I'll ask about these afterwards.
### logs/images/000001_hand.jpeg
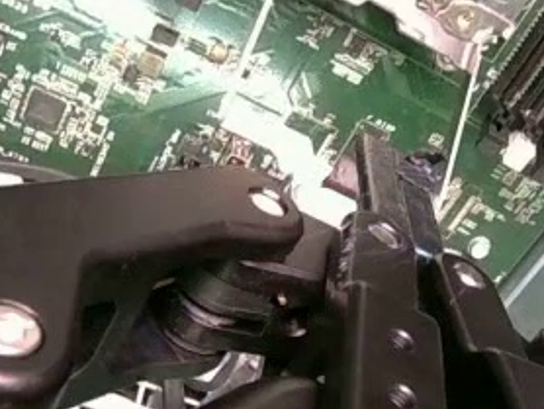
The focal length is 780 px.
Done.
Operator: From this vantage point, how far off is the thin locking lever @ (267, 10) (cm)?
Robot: 21.8 cm
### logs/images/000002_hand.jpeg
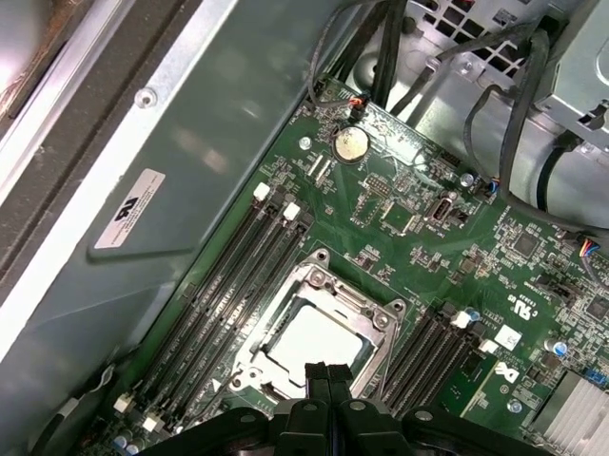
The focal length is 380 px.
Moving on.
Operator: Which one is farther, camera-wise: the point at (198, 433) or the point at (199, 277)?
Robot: the point at (199, 277)
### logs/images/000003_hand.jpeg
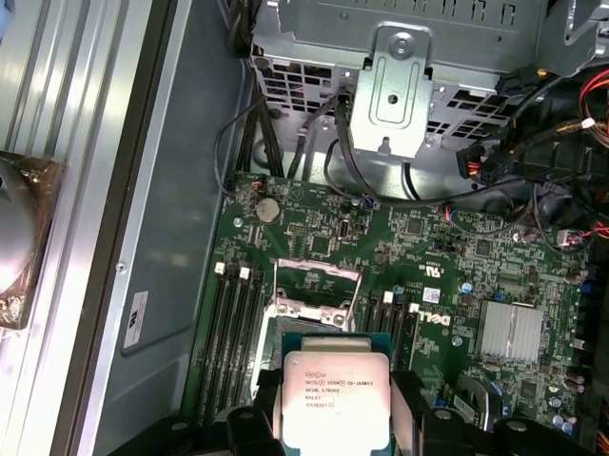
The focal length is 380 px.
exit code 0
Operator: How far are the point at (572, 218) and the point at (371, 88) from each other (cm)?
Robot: 20.4 cm
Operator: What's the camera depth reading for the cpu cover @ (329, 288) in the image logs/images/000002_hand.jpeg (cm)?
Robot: 22.8 cm
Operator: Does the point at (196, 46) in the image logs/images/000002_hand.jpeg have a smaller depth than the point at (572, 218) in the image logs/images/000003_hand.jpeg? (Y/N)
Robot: Y
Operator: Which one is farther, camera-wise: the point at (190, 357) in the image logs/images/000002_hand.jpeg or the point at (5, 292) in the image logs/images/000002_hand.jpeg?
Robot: the point at (190, 357) in the image logs/images/000002_hand.jpeg
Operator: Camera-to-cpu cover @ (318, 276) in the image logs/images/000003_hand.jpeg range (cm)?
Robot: 31.3 cm
